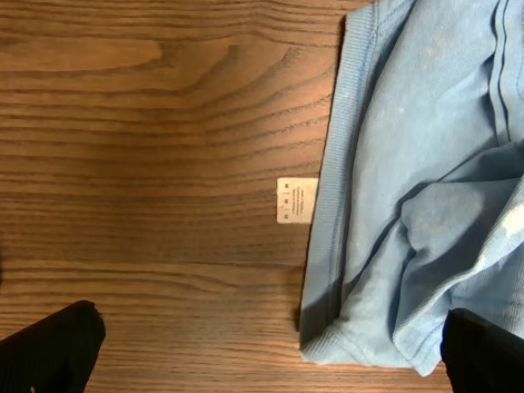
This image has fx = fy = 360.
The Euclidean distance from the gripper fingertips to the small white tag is 11.5 cm.
